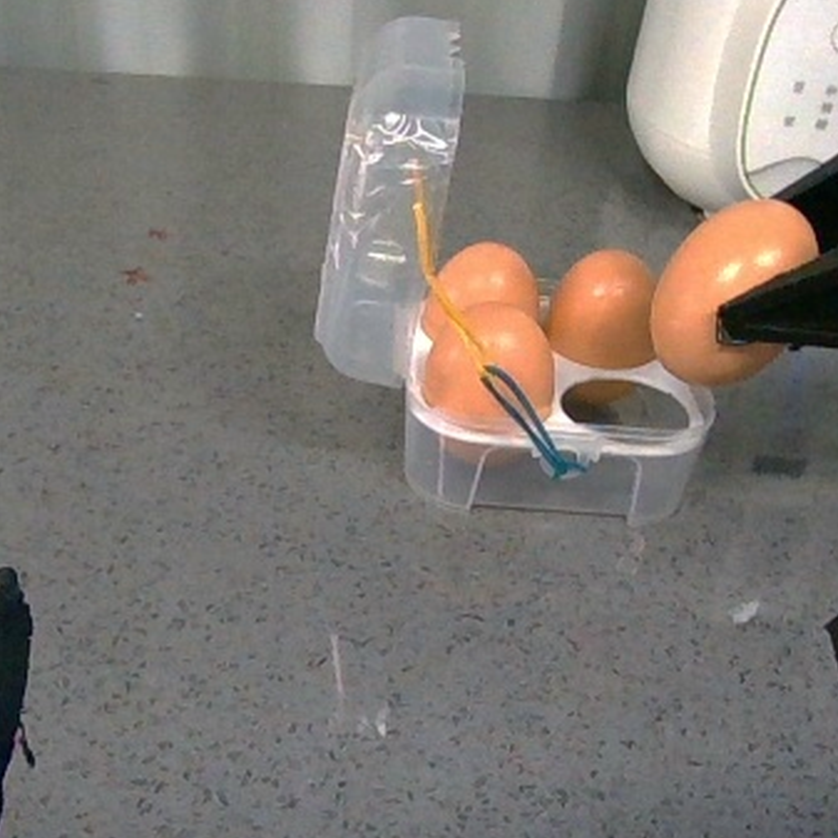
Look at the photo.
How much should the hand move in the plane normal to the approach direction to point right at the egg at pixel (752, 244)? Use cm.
10.3 to the right; 2.9 down
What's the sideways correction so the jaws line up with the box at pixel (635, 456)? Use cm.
8.2 to the right
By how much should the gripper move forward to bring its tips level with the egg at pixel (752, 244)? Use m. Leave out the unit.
0.176
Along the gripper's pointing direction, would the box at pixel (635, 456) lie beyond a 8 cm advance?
yes
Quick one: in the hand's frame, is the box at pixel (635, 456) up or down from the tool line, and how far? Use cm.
10.1 down
